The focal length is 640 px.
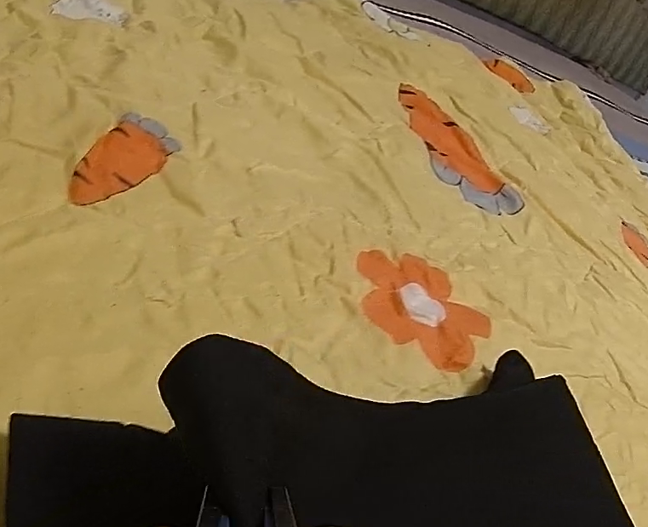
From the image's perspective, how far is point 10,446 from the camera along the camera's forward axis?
0.200m

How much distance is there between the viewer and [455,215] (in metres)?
0.507

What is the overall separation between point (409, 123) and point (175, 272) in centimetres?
35.3

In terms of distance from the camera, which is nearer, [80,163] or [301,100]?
[80,163]

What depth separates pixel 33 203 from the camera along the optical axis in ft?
1.009

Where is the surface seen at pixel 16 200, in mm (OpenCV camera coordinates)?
(-157, -36, 304)

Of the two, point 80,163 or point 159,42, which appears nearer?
point 80,163

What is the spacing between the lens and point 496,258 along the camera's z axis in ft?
1.600

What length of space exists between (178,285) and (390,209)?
0.646ft

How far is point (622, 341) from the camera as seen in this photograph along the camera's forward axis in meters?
0.499

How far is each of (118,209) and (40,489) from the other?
0.181m

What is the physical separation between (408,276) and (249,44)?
303mm

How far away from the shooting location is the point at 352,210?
0.439m

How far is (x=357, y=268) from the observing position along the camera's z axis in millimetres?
390

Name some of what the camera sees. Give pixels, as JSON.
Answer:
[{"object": "black pants", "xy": [421, 461]}]

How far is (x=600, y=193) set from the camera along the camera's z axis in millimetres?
759

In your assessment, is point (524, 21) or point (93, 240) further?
point (524, 21)

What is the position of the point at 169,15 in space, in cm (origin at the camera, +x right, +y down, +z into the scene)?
(-13.8, -23.9, 56.4)
